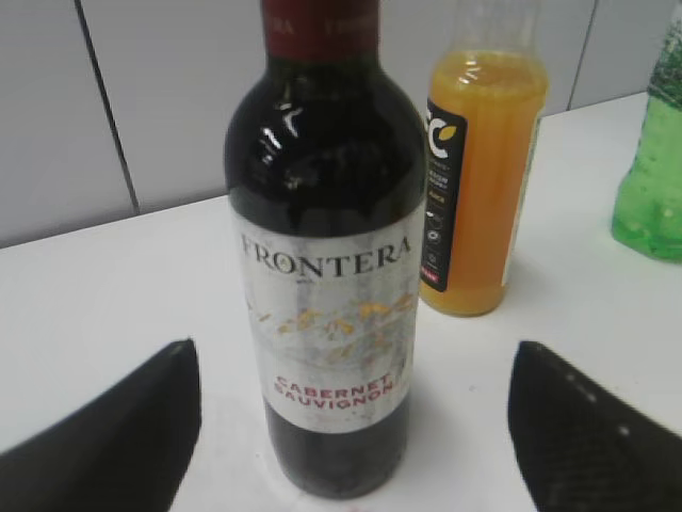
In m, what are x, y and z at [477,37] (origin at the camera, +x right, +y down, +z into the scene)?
(0.054, -0.082, 0.213)

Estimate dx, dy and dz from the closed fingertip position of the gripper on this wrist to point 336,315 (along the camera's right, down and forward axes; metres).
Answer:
(-0.004, -0.013, 0.016)

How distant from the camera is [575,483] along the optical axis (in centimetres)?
9.0

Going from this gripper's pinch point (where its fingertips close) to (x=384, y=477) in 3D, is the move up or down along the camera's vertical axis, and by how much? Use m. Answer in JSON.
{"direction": "down", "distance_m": 0.057}

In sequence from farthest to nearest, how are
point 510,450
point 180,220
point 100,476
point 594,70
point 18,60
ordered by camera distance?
point 594,70 > point 180,220 > point 18,60 > point 510,450 > point 100,476

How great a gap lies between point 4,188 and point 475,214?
0.28 m

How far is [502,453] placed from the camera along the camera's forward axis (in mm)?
210

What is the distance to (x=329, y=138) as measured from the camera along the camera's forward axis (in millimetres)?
120

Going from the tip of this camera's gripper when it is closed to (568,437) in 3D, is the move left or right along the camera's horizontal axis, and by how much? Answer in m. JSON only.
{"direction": "right", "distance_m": 0.037}

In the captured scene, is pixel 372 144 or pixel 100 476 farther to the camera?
pixel 372 144

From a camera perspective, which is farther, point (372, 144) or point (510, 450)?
point (510, 450)

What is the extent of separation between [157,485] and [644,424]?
0.08 metres

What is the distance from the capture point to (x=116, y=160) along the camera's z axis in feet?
1.13

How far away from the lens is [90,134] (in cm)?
32.7

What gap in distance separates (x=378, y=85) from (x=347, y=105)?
0.037 feet

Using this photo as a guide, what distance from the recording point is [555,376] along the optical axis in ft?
0.33

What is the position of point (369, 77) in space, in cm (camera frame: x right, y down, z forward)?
(0.6, -3.9, 12.7)

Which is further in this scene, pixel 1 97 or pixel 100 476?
pixel 1 97

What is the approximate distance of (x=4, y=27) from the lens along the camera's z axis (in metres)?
0.28

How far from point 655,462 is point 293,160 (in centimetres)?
8.6

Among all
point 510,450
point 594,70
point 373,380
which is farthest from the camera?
point 594,70

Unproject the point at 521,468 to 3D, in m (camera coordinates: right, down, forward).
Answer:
(0.038, 0.049, 0.113)

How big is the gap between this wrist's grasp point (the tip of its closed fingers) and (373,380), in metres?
0.04

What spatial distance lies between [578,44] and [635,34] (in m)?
0.07

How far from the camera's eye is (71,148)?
0.33 metres

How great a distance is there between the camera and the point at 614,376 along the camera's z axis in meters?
0.24

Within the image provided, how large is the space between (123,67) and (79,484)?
0.30 m
